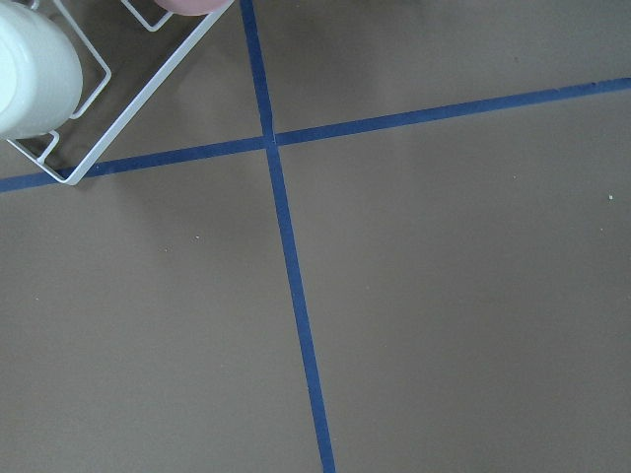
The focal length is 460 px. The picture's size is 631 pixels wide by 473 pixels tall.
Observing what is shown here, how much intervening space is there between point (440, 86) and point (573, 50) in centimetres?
11.5

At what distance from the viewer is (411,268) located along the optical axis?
1.178 ft

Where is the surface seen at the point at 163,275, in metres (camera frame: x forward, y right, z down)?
(0.347, -0.115, 0.027)

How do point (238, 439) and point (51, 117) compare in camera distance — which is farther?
point (238, 439)

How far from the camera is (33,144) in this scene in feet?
1.11

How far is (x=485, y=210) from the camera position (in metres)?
0.36

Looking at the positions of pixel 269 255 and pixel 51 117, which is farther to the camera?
pixel 269 255

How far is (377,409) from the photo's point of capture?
0.35 m

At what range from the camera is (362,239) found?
357mm

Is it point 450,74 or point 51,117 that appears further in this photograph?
point 450,74

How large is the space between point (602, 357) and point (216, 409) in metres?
0.31

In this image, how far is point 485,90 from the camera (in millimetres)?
365

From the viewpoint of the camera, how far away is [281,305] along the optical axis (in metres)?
0.35

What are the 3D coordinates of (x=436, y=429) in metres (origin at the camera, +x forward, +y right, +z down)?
(0.358, 0.094, 0.149)

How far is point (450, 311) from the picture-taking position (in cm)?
36.0

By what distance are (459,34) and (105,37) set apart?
274mm

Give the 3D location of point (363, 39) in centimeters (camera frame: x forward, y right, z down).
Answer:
(35.9, 3.7, -15.6)

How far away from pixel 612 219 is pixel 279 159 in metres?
0.27

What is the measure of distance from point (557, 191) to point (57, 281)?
1.290 ft

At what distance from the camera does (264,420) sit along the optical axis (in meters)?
0.35

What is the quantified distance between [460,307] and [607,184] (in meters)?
0.16
